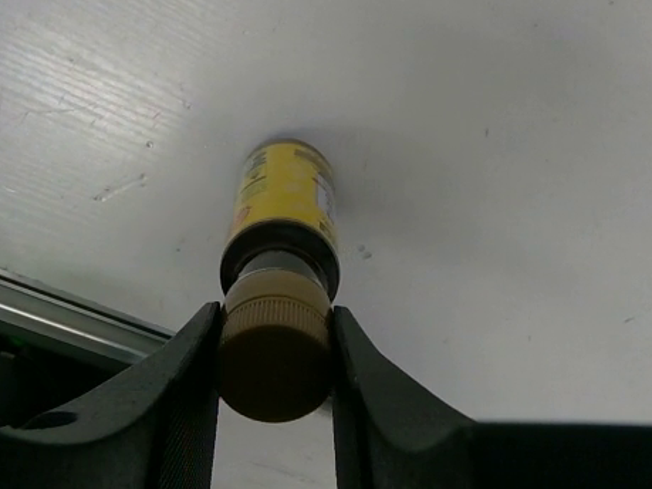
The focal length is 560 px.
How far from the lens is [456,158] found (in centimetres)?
27.0

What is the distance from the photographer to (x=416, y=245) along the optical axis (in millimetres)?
285

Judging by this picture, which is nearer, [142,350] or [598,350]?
[142,350]

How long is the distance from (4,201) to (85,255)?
4.3 cm

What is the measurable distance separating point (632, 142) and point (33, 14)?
0.280 meters

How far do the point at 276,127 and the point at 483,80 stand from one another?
97 mm

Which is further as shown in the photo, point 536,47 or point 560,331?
point 560,331

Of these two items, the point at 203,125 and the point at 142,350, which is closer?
the point at 203,125

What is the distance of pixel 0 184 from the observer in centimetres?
24.6

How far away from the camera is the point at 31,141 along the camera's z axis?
241 mm

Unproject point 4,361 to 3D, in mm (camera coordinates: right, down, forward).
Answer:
(-158, 58, 265)

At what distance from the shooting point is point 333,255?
170 mm

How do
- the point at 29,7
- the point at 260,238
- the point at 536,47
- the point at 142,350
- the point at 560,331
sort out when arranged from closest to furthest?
the point at 260,238
the point at 29,7
the point at 536,47
the point at 142,350
the point at 560,331

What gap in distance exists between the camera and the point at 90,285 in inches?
10.66

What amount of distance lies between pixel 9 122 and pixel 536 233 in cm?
25.8

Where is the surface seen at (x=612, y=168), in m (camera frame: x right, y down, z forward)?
(0.143, -0.038, 0.282)

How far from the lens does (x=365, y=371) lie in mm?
96

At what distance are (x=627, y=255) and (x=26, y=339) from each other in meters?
0.315

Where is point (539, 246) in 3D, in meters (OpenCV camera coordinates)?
(0.111, 0.001, 0.295)

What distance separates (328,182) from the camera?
0.788 ft

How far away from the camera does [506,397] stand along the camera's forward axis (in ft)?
1.093

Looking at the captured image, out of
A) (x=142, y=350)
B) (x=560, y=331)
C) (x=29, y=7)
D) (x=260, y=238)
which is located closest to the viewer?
(x=260, y=238)

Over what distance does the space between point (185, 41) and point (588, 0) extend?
17.7 cm
